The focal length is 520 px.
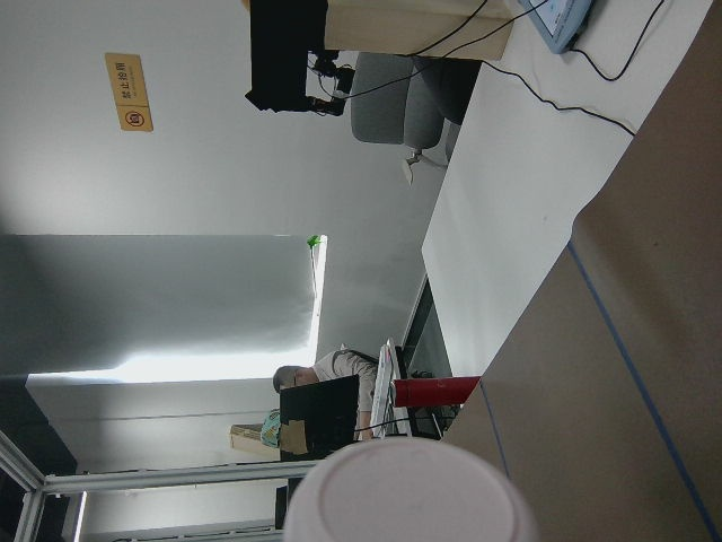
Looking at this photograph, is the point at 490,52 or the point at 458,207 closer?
the point at 490,52

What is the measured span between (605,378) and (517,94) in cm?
66.5

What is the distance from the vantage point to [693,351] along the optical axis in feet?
1.682

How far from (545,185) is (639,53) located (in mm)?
292

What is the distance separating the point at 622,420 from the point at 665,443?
2.72 inches

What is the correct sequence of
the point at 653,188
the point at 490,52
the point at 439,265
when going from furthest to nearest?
the point at 439,265 > the point at 490,52 > the point at 653,188

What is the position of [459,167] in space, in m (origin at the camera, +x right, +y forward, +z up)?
(0.262, 1.403, 0.273)

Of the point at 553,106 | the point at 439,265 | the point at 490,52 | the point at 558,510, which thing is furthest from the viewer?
the point at 439,265

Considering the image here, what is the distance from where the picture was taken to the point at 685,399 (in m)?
0.523

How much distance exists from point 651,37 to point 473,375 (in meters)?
0.850

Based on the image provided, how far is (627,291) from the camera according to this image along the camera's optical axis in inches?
23.82

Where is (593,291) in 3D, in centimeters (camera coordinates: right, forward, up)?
(29.6, 66.7, -2.9)

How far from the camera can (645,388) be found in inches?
22.77

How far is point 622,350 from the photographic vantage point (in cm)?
61.5

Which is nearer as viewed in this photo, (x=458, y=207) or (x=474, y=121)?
(x=474, y=121)

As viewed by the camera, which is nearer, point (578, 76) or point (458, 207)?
point (578, 76)

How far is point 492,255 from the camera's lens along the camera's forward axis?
120.7 centimetres

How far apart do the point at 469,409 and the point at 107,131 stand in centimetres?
234.7

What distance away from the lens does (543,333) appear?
31.14 inches

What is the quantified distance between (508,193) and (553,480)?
23.52 inches

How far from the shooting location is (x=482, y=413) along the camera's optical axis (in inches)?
40.05

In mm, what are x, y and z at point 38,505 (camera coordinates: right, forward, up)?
(-722, 1157, -526)

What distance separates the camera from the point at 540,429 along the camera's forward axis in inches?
31.55
